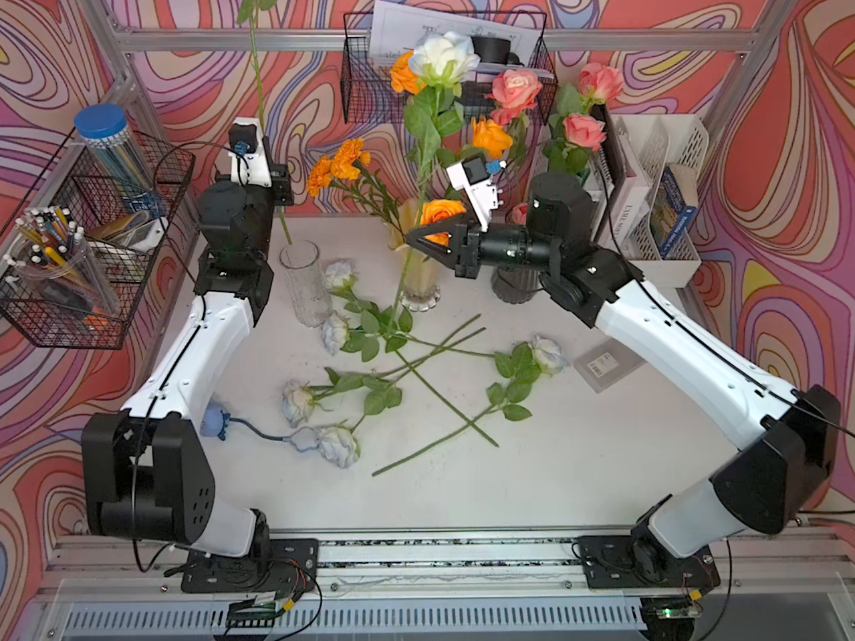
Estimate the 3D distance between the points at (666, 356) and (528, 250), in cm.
18.9
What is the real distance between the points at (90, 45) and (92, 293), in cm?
47.2
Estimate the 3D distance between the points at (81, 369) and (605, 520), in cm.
91.5
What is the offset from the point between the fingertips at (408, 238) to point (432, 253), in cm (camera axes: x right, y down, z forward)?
3.3, 2.1, -1.5
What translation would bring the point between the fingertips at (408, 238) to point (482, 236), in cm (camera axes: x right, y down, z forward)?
9.3, 0.0, -5.0
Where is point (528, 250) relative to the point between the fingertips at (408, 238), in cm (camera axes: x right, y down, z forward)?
14.7, 1.9, -6.3
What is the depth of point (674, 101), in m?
1.03
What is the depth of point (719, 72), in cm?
97.9
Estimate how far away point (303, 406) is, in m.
0.87
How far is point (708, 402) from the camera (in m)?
0.47
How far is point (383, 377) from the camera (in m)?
0.94
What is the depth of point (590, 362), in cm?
94.2
